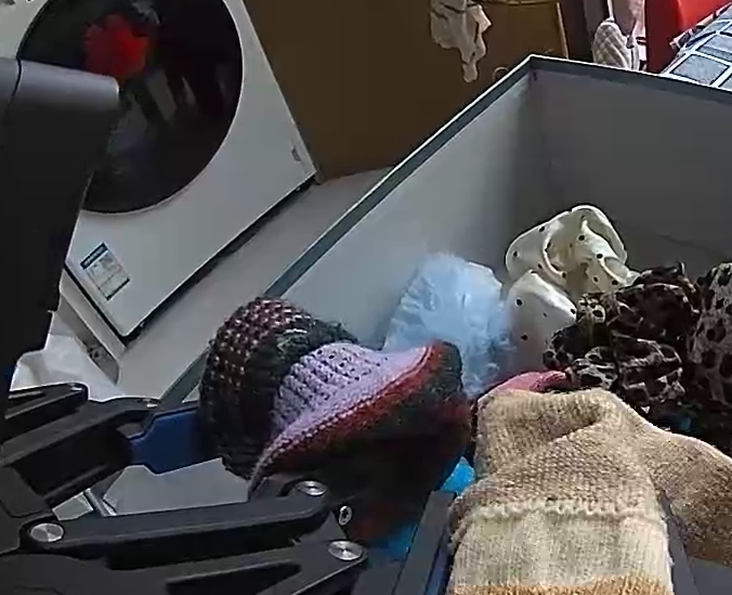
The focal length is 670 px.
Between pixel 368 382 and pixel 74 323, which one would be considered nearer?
pixel 368 382

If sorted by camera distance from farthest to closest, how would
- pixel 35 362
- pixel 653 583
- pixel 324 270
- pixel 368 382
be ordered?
pixel 35 362
pixel 324 270
pixel 368 382
pixel 653 583

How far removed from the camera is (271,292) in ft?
0.819

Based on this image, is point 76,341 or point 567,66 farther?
point 76,341

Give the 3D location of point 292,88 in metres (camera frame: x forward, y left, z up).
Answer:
(1.384, 0.172, 0.441)

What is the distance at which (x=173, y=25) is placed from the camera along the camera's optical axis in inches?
46.70

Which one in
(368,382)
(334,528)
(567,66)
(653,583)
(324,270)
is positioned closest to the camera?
(653,583)

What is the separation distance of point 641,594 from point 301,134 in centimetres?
146.2

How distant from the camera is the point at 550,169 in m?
0.346

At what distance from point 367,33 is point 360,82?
0.115 meters

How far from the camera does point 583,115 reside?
30.7cm

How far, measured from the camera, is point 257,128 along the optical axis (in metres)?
1.393

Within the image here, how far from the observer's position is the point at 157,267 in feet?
4.515

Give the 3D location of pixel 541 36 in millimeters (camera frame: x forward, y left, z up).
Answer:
(1160, -307, 495)

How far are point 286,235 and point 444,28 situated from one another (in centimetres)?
61.2

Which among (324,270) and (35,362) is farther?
(35,362)

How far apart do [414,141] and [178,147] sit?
1.636 ft

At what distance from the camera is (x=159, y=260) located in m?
1.375

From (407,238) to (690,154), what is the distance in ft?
0.444

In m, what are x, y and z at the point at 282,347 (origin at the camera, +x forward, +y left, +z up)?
(0.178, 0.023, -0.013)

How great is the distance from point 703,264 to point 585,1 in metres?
1.078

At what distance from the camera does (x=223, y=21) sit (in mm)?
1240

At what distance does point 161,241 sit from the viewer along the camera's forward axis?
1.360 metres
